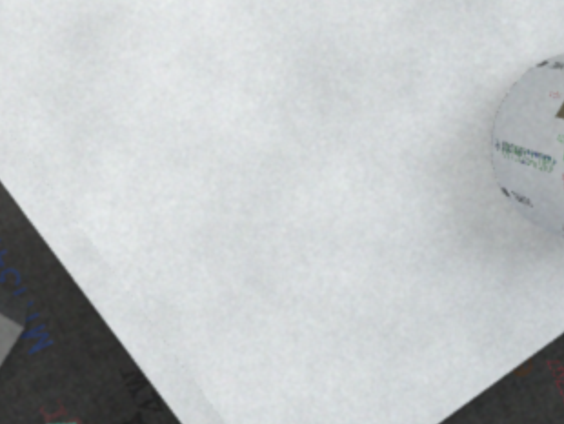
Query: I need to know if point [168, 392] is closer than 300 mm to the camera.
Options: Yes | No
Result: No
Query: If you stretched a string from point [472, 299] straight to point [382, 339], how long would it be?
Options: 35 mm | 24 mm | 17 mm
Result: 35 mm
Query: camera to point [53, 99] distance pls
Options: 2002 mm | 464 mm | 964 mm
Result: 464 mm
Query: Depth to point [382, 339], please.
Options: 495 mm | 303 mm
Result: 495 mm
